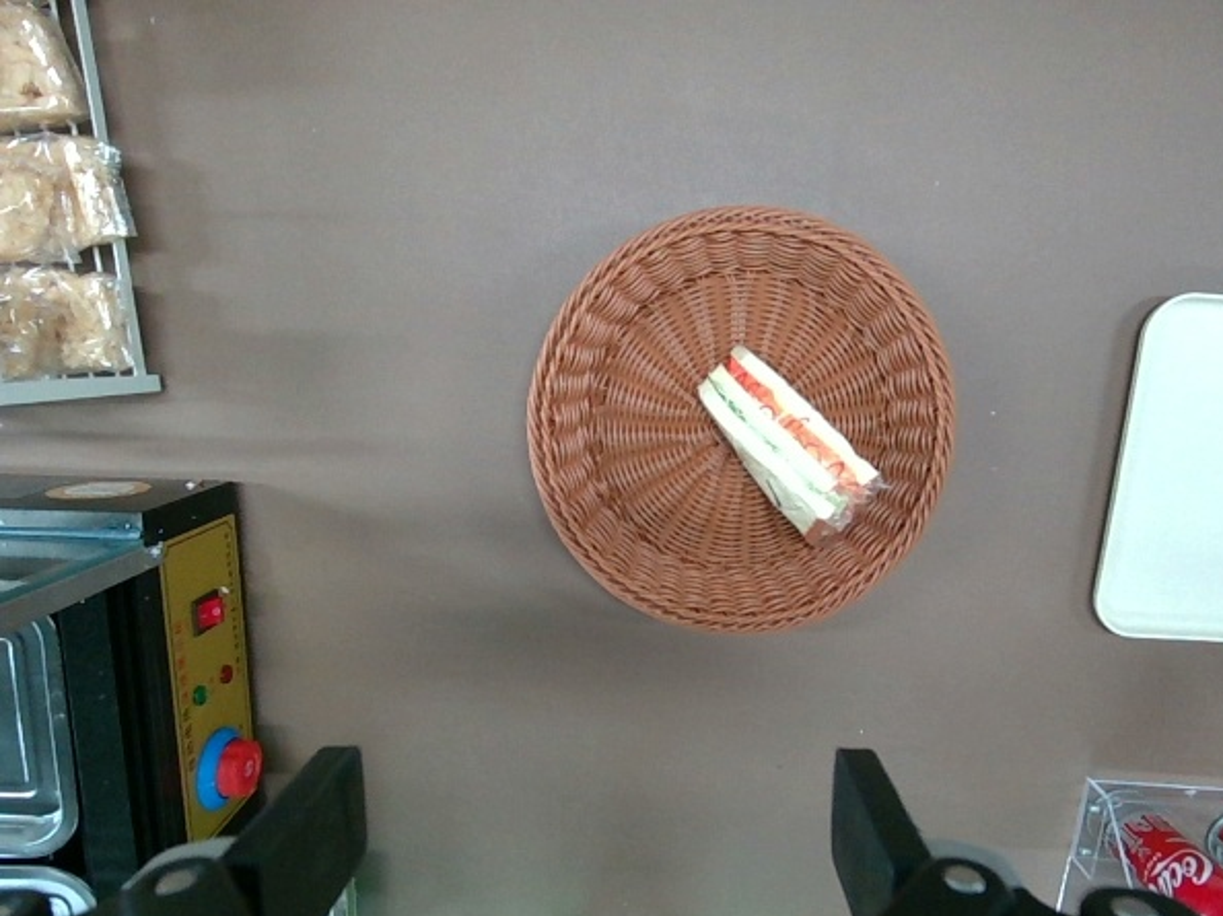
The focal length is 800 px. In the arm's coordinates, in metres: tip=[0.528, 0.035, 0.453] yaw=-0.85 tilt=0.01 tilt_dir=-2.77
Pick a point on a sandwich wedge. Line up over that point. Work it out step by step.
Sandwich wedge: pixel (789, 441)
Going straight down, the gripper lands at: (646, 472)
Gap right in the image: about 0.094 m
Gap up in the image: about 0.031 m
Image right, in the arm's axes = (cos(yaw), sin(yaw)) = (cos(-0.85), sin(-0.85)) = (0.660, -0.751)
Image up, in the arm's axes = (-sin(yaw), cos(yaw)) = (0.751, 0.660)
Move = gap right * image right + gap up * image up = 0.094 * (0.660, -0.751) + 0.031 * (0.751, 0.660) = (0.085, -0.050) m
Goal = tip + move = (0.528, 0.035) + (0.085, -0.050) = (0.613, -0.015) m
Length of the move = sqrt(0.085^2 + (-0.050)^2) = 0.099 m
Lined up before the move (within 0.02 m)? 0.099 >= 0.02, so no
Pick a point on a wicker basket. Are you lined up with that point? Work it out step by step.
Wicker basket: pixel (616, 474)
Going straight down, the gripper lands at: (646, 472)
Gap right in the image: about -0.022 m
Gap up in the image: about -0.001 m
Image right, in the arm's axes = (cos(yaw), sin(yaw)) = (cos(-0.85), sin(-0.85)) = (0.660, -0.751)
Image up, in the arm's axes = (-sin(yaw), cos(yaw)) = (0.751, 0.660)
Move = gap right * image right + gap up * image up = -0.022 * (0.660, -0.751) + (-0.001) * (0.751, 0.660) = (-0.015, 0.016) m
Goal = tip + move = (0.528, 0.035) + (-0.015, 0.016) = (0.513, 0.051) m
Length of the move = sqrt((-0.015)^2 + 0.016^2) = 0.022 m
Lined up (within 0.02 m)? 0.022 >= 0.02, so no
